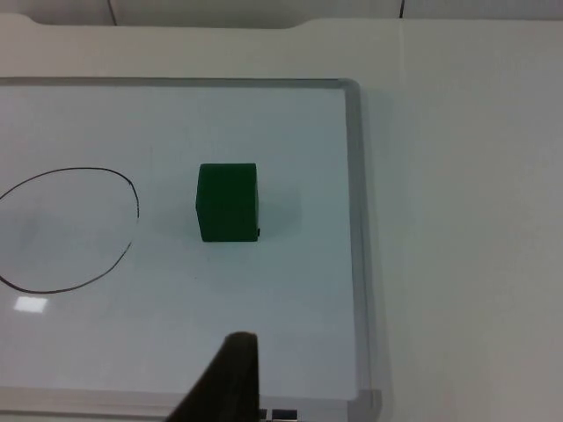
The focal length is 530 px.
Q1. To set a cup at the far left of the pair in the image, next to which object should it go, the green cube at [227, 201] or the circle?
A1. The circle.

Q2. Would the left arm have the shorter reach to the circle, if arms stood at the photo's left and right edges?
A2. Yes.

